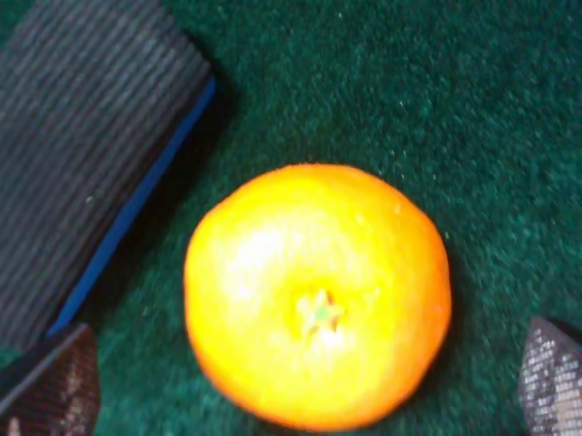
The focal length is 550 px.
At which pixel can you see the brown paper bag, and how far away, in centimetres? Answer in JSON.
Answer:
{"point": null, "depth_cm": null}
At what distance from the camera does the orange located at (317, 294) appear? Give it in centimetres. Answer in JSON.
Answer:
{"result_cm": 13.2}
